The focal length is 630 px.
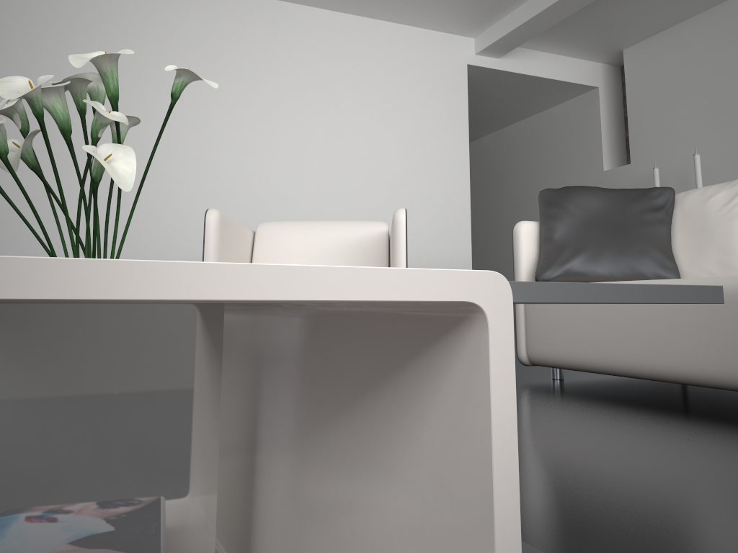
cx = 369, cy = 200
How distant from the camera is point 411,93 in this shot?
4978 mm

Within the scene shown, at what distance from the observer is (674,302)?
1.73ft

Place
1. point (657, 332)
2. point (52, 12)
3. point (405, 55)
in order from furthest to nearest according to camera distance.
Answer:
point (405, 55) > point (52, 12) > point (657, 332)

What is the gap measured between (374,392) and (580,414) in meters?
1.53

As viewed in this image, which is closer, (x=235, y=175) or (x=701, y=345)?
(x=701, y=345)

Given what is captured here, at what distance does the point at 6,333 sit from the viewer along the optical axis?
21.5 inches

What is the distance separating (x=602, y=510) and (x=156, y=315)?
2.38 feet

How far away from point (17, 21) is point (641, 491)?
13.8 feet

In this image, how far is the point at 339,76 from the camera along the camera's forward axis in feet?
15.6

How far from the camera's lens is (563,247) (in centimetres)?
261

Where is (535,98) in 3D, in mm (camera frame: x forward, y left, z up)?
(6096, -1603, 982)

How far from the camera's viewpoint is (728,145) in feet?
14.9

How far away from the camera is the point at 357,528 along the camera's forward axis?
0.43 meters

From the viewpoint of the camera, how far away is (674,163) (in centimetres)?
497

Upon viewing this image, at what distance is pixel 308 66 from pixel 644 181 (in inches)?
114

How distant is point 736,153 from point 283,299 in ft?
16.4

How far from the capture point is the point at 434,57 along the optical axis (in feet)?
16.8

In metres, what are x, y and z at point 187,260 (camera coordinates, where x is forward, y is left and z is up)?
(4.11, 1.18, -0.39)

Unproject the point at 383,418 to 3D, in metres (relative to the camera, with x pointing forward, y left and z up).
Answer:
(0.41, -0.01, -0.14)

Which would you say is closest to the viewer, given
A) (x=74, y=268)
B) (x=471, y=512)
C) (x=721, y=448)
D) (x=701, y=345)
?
(x=74, y=268)

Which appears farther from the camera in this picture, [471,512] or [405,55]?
[405,55]

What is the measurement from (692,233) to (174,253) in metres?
2.99

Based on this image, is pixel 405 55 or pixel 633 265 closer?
pixel 633 265
